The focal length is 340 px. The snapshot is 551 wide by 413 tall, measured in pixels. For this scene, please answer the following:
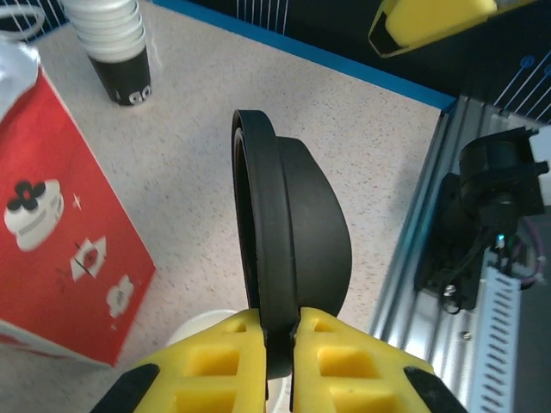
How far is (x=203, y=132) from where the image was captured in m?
0.507

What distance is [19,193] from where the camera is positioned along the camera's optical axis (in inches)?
6.69

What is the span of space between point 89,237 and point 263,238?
212mm

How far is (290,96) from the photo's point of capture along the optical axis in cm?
57.2

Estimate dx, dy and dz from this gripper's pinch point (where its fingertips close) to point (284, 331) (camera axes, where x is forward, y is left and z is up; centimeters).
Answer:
(-1.5, -0.1, 0.5)

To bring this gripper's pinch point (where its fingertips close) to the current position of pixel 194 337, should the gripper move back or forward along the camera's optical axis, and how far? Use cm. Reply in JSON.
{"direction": "back", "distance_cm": 2.0}

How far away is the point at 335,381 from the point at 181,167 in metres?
0.439

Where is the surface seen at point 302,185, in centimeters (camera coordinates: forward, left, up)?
(9.4, -0.8, 0.6)

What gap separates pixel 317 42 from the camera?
672 mm

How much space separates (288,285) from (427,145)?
526 mm

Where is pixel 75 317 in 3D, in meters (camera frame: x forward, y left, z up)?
(0.241, 0.145, -0.081)

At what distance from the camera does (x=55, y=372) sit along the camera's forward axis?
0.314 metres

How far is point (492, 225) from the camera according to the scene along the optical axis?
0.335m

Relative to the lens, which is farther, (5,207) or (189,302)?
(189,302)

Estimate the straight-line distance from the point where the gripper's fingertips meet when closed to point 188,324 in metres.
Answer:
0.175

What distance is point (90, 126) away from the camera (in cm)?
49.6

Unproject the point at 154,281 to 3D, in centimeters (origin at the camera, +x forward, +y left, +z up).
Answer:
(37.2, 13.5, -8.4)

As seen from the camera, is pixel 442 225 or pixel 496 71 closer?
pixel 442 225

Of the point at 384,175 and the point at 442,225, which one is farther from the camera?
the point at 384,175

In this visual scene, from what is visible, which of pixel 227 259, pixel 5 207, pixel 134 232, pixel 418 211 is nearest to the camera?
pixel 5 207

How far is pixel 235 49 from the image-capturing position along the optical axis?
25.12 inches

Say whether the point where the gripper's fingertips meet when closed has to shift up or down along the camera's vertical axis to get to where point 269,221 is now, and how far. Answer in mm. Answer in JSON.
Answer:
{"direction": "up", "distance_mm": 31}

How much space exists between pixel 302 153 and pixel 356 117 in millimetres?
485

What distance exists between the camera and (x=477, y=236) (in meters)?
0.366

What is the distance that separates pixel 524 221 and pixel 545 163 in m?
0.201

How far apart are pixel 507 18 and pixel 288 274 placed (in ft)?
2.051

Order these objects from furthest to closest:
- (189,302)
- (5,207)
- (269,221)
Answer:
(189,302)
(5,207)
(269,221)
